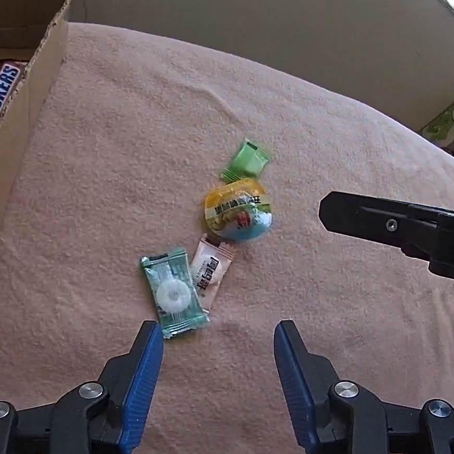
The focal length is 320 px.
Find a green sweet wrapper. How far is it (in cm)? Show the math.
Position in the image: (249, 161)
Edges: (232, 157), (259, 175)
Size in pixels = √((259 − 232)² + (175 − 157)²) = 32 px
True size ≈ 2.3 cm
Distance = focal length × true size / size in pixels = 320 × 2.3 / 32 = 23.0 cm
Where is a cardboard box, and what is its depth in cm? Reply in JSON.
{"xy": [20, 10], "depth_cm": 16.1}
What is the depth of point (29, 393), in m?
0.125
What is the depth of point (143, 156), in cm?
20.0
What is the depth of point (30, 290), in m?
0.146
